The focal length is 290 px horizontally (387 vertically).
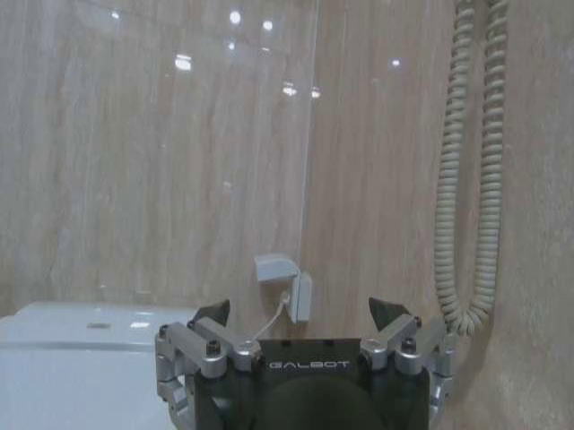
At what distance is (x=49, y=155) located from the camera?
780mm

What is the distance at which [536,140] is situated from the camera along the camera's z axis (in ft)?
0.827

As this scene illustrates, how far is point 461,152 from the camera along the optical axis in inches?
12.31

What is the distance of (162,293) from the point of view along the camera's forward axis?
83.2cm

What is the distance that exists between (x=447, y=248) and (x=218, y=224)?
0.708 meters

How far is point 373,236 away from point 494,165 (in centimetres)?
25.6

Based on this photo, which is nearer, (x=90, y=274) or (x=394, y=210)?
(x=394, y=210)

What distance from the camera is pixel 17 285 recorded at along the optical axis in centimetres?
75.2

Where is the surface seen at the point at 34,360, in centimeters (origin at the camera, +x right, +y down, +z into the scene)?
(-45.0, 19.0, 50.0)

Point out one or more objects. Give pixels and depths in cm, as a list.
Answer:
- coiled hose (448,180): 26.0 cm

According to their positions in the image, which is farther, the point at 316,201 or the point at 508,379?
the point at 316,201

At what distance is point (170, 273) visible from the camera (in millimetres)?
838

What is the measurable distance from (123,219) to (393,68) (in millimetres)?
750

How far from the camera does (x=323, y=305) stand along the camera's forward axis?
71.6cm

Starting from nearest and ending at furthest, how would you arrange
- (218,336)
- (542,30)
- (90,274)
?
(218,336) → (542,30) → (90,274)

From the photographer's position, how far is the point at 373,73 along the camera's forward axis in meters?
0.570

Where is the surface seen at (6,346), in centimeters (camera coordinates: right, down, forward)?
(-51.0, 17.5, 51.3)

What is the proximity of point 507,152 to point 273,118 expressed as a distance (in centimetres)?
72.2
